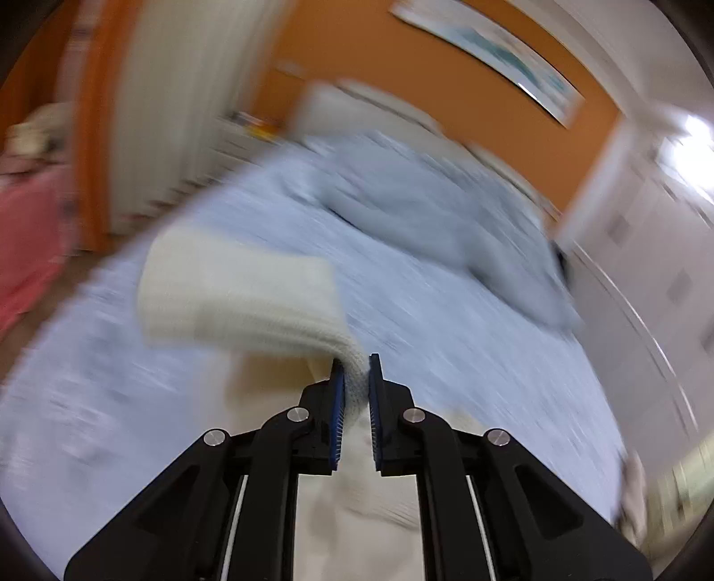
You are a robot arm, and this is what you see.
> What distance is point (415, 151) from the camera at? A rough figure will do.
approx. 1294 millimeters
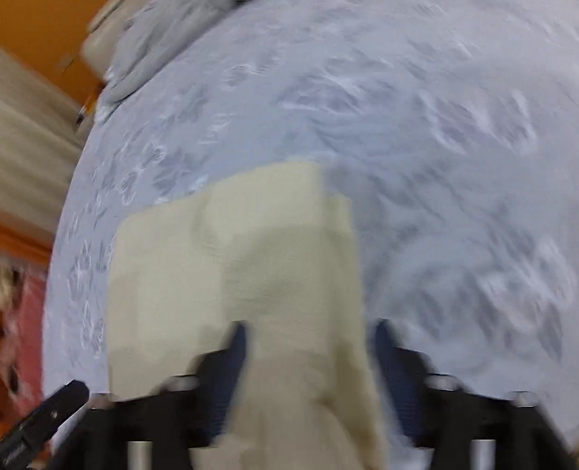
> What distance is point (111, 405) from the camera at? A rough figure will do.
approx. 66 millimeters
